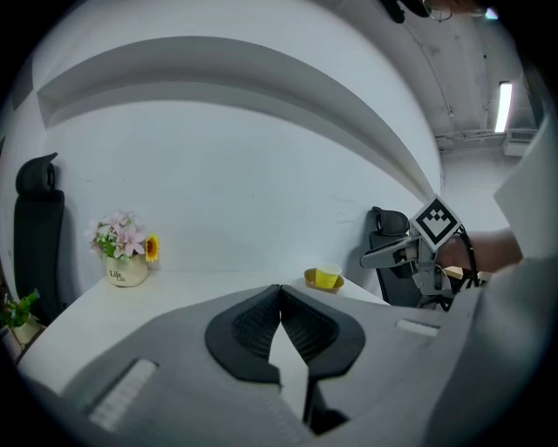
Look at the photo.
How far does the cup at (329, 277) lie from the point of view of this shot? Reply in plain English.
The depth of the cup at (329, 277) is 13.0 inches.
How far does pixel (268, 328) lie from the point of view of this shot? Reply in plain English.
The depth of pixel (268, 328) is 3.4 inches.
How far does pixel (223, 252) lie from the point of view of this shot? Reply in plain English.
The depth of pixel (223, 252) is 15.9 inches.
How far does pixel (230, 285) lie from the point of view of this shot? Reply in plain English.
The depth of pixel (230, 285) is 13.6 inches.
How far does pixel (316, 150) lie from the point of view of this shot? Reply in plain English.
The depth of pixel (316, 150) is 19.4 inches.
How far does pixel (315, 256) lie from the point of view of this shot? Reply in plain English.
The depth of pixel (315, 256) is 21.7 inches.
